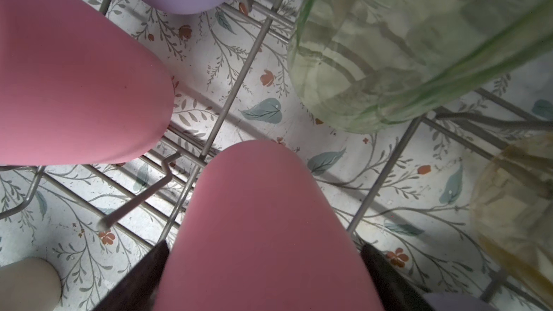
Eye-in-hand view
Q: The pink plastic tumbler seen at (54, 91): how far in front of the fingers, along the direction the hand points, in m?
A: 0.011 metres.
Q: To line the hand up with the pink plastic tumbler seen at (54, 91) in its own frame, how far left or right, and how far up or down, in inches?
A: 2.8 inches left and 2.4 inches up.
